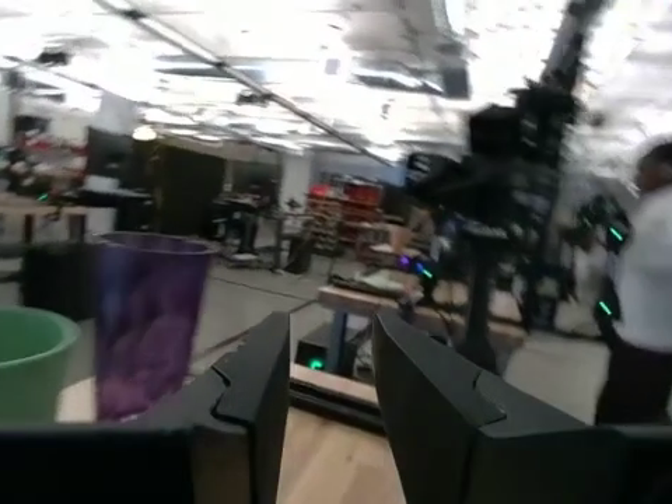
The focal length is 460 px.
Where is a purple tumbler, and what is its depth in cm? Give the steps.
Position in the image: (151, 268)
Opposite edges: (97, 323), (194, 335)
Size in pixels = √((194 − 97)² + (335 − 323)²) = 98 px
Actual size ≈ 7.0 cm
Depth = focal length × actual size ÷ size in pixels = 460 × 7.0 ÷ 98 = 32.9 cm
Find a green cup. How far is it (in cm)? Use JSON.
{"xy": [6, 345], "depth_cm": 24.1}
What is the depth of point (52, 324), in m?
0.240
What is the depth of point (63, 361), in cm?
21.4
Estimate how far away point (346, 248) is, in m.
5.549
